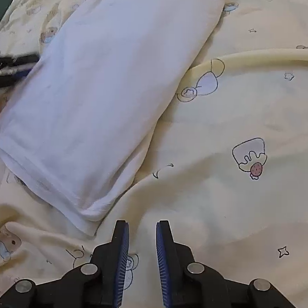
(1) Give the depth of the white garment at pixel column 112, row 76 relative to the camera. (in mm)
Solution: 195 millimeters.
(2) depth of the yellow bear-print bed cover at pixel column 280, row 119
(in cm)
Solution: 14.6 centimeters.
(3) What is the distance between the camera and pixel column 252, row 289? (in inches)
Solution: 2.4 inches.
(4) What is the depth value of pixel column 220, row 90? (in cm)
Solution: 17.4 centimeters.
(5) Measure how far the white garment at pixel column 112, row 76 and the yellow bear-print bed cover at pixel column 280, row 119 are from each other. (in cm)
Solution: 15.3 centimeters.
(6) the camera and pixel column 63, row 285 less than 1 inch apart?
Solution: No.
